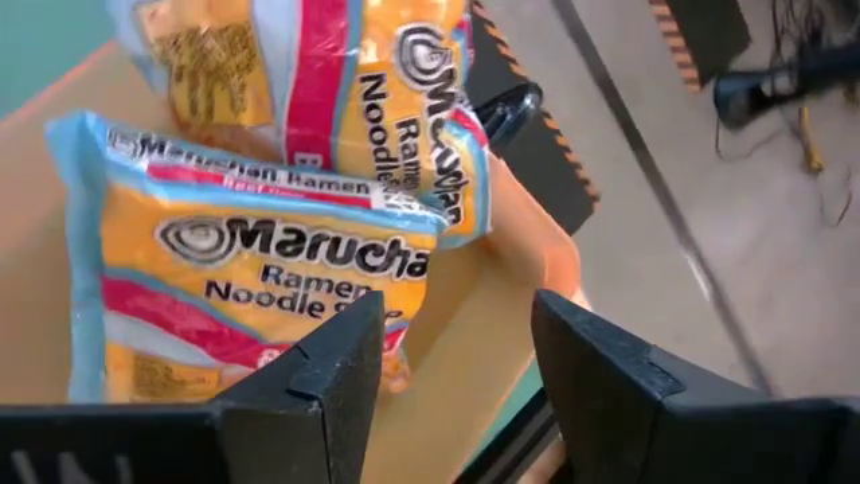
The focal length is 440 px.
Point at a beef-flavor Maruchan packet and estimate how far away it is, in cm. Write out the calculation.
Pixel: (229, 246)
Edge pixels: (70, 257), (427, 257)
Span in pixels = 427 − 70 = 357 px
True span ≈ 11.4 cm
Depth = focal length × true span / span in pixels = 440 × 11.4 / 357 = 14.1 cm
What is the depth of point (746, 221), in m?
1.798
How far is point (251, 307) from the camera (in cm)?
14.6
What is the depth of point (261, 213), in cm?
13.8
